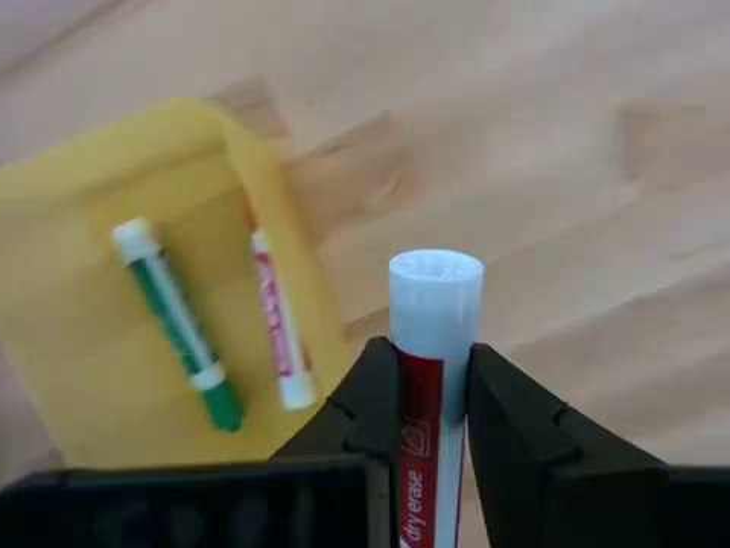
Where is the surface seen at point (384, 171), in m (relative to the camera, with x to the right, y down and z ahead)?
(0.010, -0.050, 0.242)

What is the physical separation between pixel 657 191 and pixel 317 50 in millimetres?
175

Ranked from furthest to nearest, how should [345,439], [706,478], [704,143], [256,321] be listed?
[256,321]
[704,143]
[345,439]
[706,478]

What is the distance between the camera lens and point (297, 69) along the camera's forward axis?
0.769 feet

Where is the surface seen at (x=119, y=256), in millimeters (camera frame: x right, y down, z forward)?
(-131, -9, 270)

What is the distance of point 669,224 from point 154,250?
25.3 cm

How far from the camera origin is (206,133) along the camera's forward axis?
0.248 m

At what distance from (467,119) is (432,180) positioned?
0.107 feet

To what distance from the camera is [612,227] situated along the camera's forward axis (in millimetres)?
234

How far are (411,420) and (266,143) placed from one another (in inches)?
7.35

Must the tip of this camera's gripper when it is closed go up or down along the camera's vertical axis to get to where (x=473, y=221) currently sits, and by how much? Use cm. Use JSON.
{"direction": "up", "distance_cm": 4.6}

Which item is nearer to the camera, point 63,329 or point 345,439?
point 345,439

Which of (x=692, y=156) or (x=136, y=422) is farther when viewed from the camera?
(x=136, y=422)

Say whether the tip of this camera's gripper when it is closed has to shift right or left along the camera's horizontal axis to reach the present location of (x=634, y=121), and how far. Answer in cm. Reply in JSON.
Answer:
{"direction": "right", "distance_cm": 10.9}

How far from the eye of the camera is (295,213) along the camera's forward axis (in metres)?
0.253

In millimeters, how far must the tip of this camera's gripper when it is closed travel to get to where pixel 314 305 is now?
149

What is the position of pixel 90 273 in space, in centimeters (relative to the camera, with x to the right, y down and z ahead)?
(-14.9, 0.0, 27.5)

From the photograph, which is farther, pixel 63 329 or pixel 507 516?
pixel 63 329

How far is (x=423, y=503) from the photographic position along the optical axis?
0.097m

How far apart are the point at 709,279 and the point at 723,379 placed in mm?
57

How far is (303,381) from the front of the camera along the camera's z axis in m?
0.243

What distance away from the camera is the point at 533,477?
0.062 metres

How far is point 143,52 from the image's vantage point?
0.241 meters

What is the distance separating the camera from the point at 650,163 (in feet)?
0.736

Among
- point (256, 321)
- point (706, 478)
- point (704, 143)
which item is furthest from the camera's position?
point (256, 321)

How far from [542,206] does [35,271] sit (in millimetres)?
273

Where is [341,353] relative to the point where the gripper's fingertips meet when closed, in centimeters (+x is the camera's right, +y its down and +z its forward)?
(-2.9, 2.2, 15.4)
